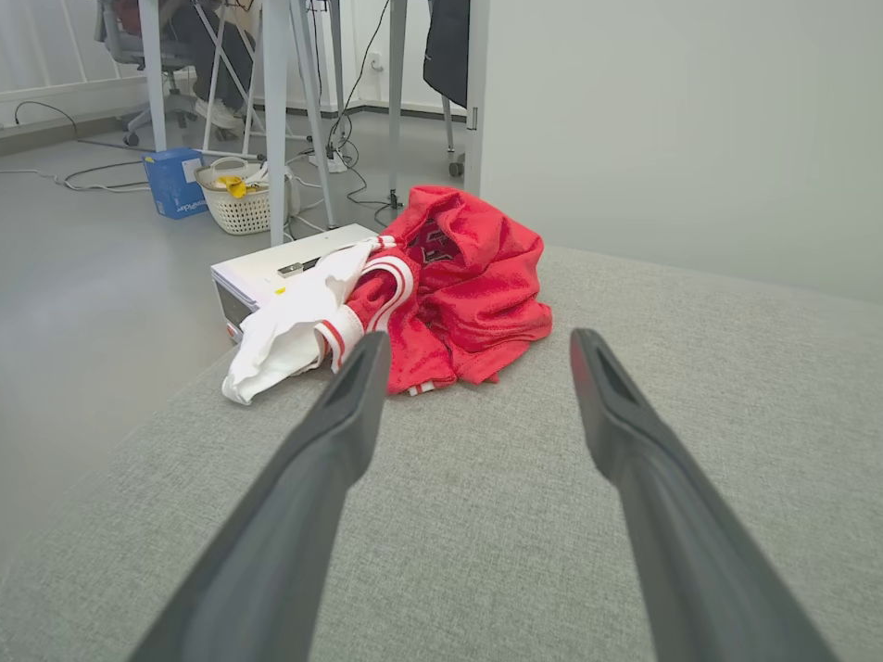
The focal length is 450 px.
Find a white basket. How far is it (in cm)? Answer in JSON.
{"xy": [238, 211], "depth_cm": 118.9}
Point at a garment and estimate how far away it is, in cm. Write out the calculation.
Location: (445, 293)
Edge pixels: (370, 256), (516, 358)
Size in pixels = √((516 - 370)² + (358 - 256)²) = 178 px
Physical size ≈ 11.3 cm
Distance = focal length × physical size / size in pixels = 450 × 11.3 / 178 = 28.6 cm
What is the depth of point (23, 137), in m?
1.840
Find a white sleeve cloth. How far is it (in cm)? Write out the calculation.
Location: (283, 346)
Edge pixels: (225, 395), (364, 263)
Size in pixels = √((364 - 225)² + (395 - 263)²) = 192 px
Physical size ≈ 11.5 cm
Distance = focal length × physical size / size in pixels = 450 × 11.5 / 192 = 27.0 cm
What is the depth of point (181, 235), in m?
1.296
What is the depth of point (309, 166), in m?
1.815
